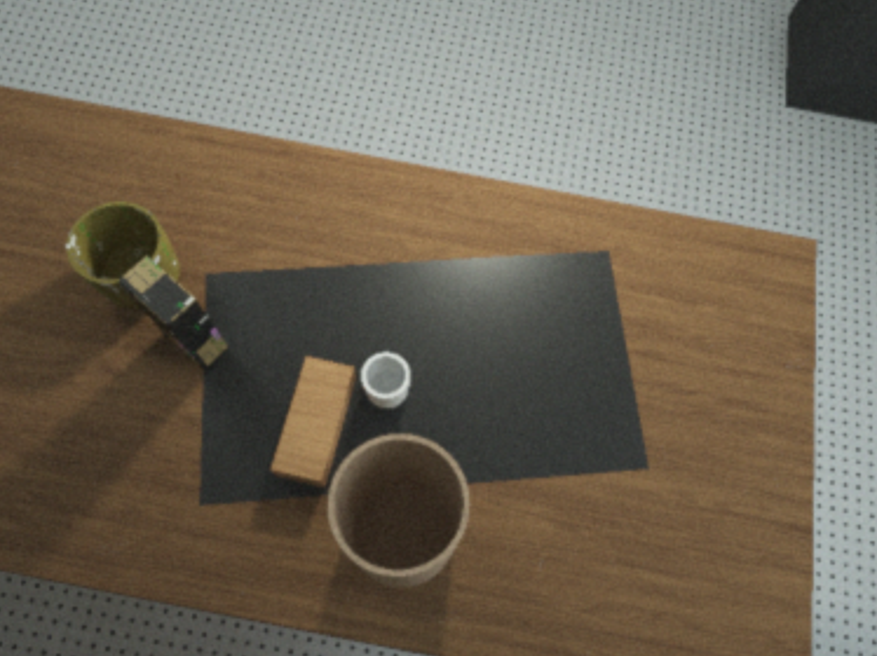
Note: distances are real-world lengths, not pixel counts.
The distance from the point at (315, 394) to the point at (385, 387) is 84 mm.
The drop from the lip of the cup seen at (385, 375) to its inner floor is 42 mm.
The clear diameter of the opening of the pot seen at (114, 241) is 96 mm.
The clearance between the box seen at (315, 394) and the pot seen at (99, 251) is 193 mm.
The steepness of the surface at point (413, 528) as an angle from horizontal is 0 degrees.
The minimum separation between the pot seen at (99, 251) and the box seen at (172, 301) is 28 mm.
